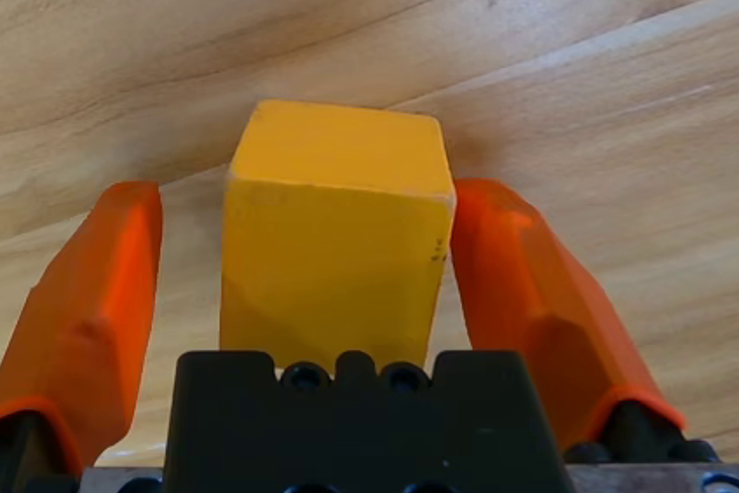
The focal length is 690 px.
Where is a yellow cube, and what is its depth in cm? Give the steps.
Location: (340, 194)
Edge pixels: (224, 228), (446, 247)
Size in pixels = sqrt((446 - 224)^2 + (247 - 228)^2) = 223 px
Actual size: about 3.7 cm
Distance = focal length * actual size / size in pixels = 690 * 3.7 / 223 = 11.4 cm
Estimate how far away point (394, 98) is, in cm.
14.5
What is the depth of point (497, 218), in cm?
12.5
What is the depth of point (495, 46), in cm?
13.8
